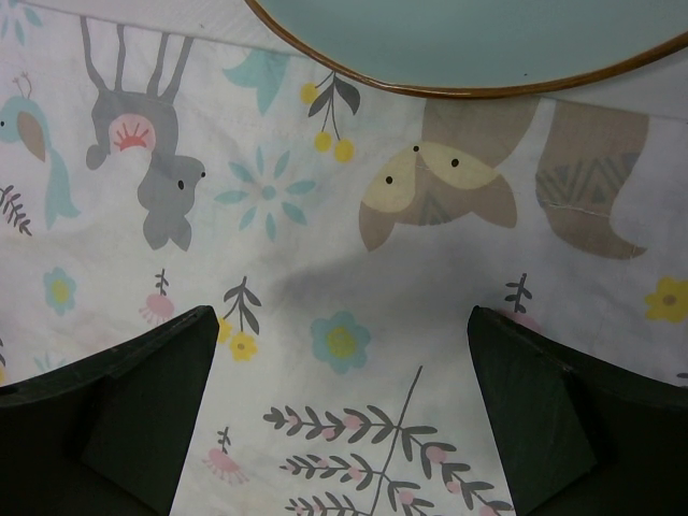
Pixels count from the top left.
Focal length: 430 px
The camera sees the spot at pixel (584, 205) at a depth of 12.9 centimeters.
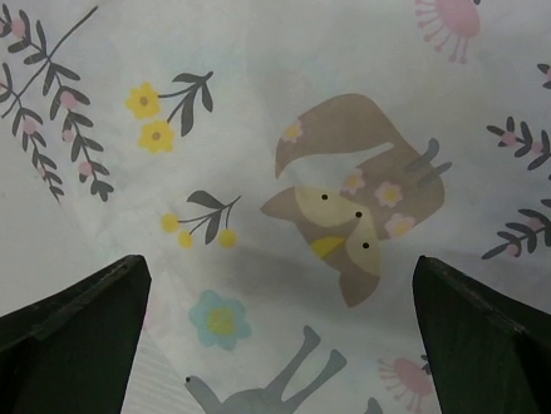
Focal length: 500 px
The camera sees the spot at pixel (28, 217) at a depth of 20.8 centimeters.
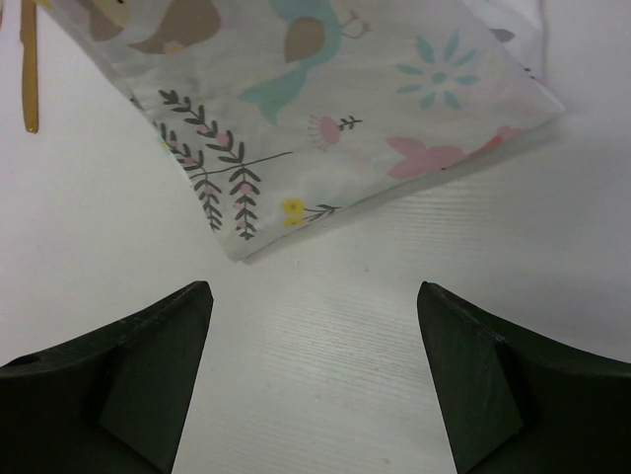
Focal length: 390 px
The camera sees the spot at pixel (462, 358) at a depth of 10.2 centimeters.
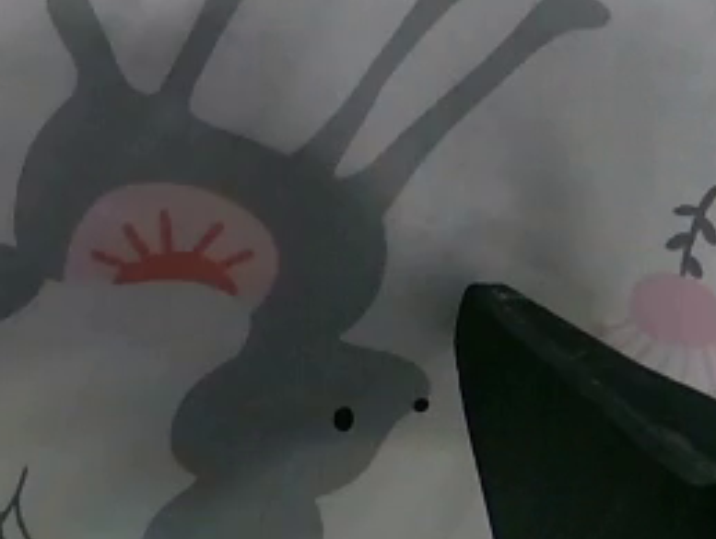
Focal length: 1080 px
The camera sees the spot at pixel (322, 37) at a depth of 13.7 centimeters.
